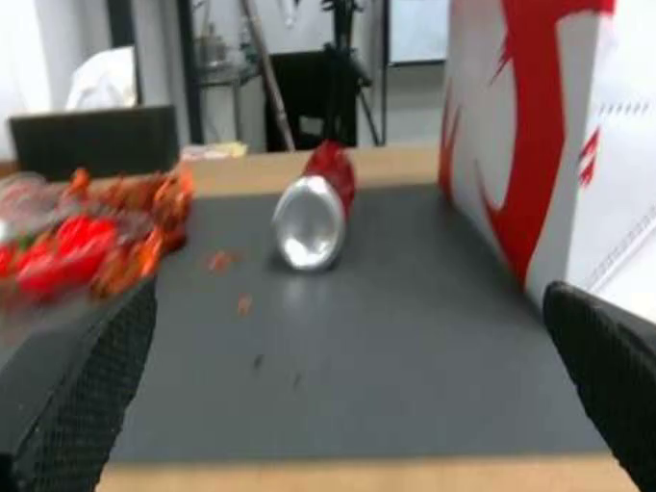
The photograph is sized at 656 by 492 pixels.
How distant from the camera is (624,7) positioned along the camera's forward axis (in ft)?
0.777

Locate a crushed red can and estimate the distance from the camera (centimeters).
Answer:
[320, 210], 36.0 centimeters

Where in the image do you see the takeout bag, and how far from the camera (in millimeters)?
(615, 106), 247 millimeters

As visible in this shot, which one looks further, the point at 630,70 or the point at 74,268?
the point at 74,268

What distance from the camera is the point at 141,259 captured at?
369mm

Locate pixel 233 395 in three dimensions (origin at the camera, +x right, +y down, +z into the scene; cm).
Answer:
(-5.1, 6.0, 24.5)

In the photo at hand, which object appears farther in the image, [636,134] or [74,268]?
[74,268]

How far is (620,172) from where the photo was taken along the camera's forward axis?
0.839 ft

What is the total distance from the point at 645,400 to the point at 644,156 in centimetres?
20.7

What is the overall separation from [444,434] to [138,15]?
1.017 meters

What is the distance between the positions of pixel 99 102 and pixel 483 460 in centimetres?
72.8

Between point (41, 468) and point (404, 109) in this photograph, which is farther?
point (404, 109)

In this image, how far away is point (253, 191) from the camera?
601 millimetres

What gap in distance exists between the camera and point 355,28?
8.634 feet

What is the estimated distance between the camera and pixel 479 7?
1.165 feet

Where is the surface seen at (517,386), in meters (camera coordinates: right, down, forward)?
(0.096, 0.054, 0.239)

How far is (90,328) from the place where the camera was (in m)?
0.091

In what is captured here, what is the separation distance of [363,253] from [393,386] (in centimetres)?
16.4

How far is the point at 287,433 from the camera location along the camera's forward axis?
0.719 ft
